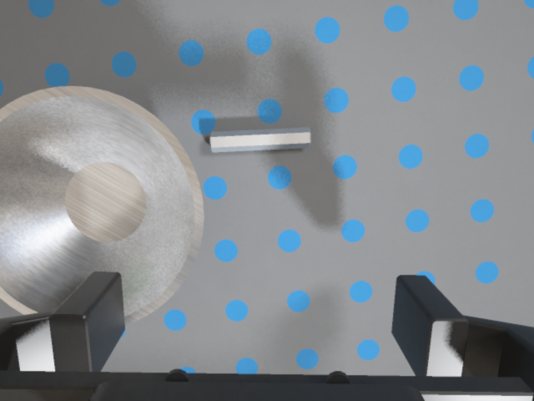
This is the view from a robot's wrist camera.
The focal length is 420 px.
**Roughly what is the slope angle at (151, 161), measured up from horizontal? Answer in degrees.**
Approximately 45 deg

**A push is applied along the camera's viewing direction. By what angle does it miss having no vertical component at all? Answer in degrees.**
Approximately 81 deg

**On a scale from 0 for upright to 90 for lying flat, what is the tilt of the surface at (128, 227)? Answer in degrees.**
Approximately 90 deg

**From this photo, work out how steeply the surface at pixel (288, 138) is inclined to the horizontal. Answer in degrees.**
Approximately 1 deg

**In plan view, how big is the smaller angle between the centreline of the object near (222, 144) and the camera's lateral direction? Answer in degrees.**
Approximately 2 deg

